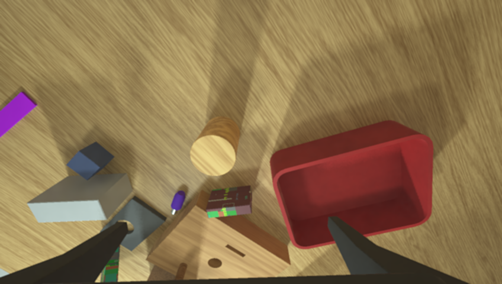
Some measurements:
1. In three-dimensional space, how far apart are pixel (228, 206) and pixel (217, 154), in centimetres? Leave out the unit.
9.2
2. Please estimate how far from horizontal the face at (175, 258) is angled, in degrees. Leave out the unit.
0
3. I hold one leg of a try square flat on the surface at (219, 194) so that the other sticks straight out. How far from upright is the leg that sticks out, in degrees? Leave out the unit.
90
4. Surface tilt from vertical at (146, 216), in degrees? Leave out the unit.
90
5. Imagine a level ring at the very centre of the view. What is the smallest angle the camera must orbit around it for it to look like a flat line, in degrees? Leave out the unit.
67
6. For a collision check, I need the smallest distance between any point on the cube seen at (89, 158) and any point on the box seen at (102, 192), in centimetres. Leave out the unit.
0.9
